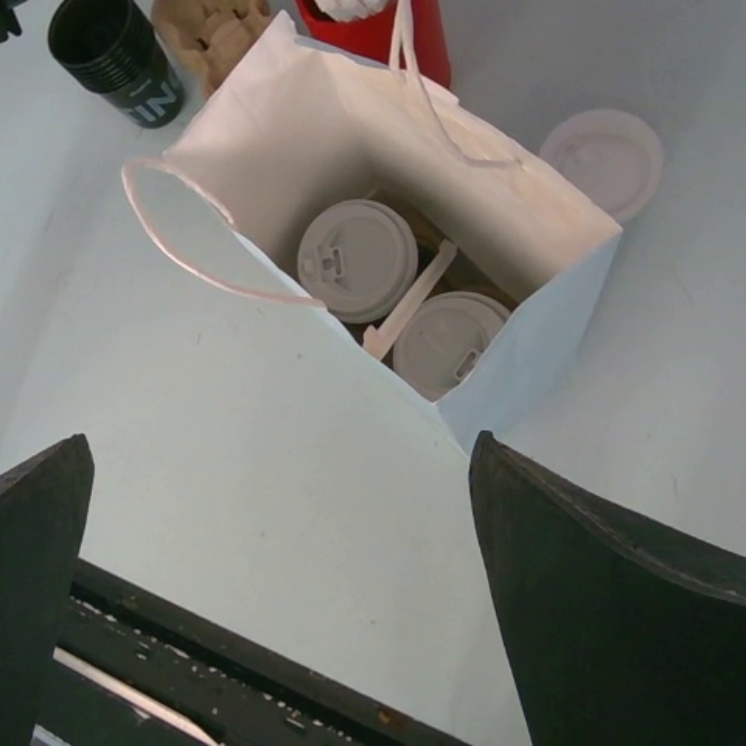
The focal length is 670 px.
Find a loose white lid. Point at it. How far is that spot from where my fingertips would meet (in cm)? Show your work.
Where the fingertips would meet: at (278, 450), depth ≈ 14.9 cm
Loose white lid: at (600, 160), depth ≈ 54.0 cm
Forward = object depth - fingertip depth = 54.0 - 14.9 = 39.1 cm
Right of the fingertips ≈ 25.7 cm
Down from the fingertips ≈ -19.0 cm
Distance = √(forward² + right² + down²) = √(39.1² + 25.7² + (-19.0)²) = 50.5 cm
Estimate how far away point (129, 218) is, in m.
0.707
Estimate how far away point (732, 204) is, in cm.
52.2
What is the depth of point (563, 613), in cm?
9.9
